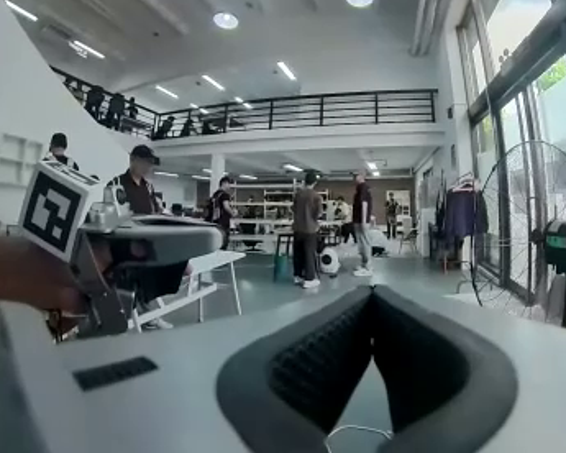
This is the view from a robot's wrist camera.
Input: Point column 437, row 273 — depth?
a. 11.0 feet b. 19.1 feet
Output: a
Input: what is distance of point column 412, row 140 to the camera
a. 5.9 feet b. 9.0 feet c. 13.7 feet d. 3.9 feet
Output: c
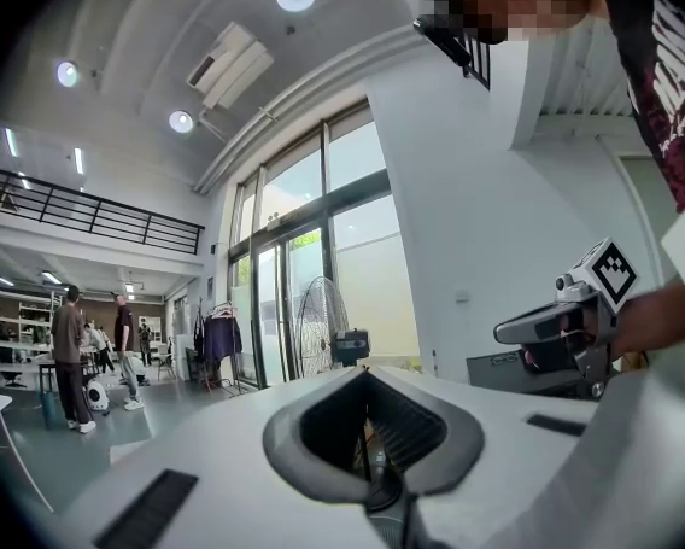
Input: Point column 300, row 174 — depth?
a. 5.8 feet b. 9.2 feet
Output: b
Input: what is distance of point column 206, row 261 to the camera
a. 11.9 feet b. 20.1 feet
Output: a
